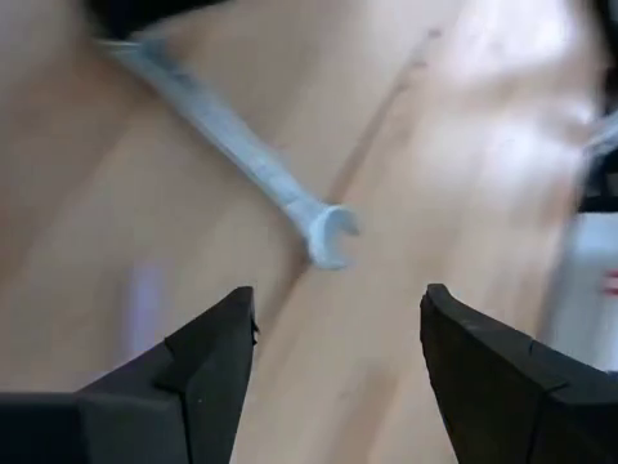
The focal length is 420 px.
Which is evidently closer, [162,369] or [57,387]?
[162,369]

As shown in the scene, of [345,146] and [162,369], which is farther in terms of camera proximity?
[345,146]

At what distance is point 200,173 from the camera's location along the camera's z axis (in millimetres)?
148

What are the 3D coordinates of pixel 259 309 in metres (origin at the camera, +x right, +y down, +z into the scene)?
(-0.020, 0.031, 0.164)

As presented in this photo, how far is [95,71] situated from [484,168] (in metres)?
0.234

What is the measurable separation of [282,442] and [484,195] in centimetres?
19.7

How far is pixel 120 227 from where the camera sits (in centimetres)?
13.0

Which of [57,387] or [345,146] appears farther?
[345,146]

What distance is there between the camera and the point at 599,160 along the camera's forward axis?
16.60 inches

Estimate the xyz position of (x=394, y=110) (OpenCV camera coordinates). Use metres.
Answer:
(0.044, -0.063, 0.216)

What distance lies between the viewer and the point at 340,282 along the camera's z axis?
19.2cm

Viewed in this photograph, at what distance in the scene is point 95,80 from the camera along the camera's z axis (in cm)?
12.6

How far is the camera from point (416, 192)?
8.98 inches

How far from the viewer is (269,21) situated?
0.166 meters

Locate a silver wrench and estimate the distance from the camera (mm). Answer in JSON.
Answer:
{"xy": [236, 148], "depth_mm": 157}

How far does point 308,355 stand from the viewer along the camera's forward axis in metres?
0.180

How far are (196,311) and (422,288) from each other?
13.4 centimetres

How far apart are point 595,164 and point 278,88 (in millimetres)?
382
